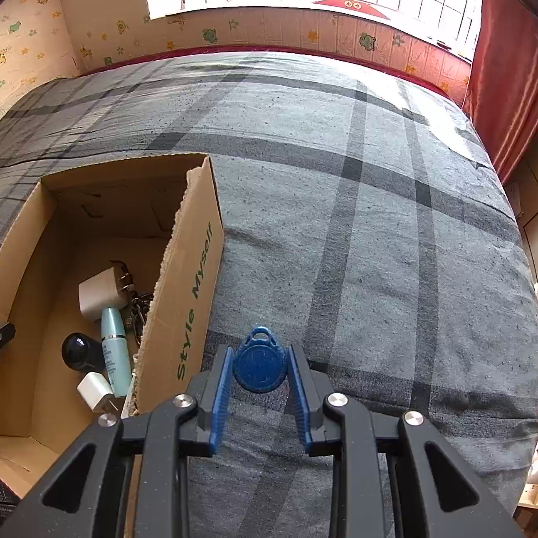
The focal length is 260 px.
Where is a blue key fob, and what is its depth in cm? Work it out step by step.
Position in the image: (259, 364)
Edge pixels: (243, 387), (277, 342)
Apparent size = √((277 - 243)² + (387 - 342)²) = 56 px
Physical size ≈ 2.7 cm
Depth = focal length × physical size / apparent size = 260 × 2.7 / 56 = 12.5 cm
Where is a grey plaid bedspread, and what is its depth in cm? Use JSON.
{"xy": [374, 244], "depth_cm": 26.9}
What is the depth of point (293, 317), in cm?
23.6
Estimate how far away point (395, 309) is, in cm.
23.5
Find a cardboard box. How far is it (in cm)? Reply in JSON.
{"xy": [150, 214], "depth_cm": 24.4}
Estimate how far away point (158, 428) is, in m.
0.063
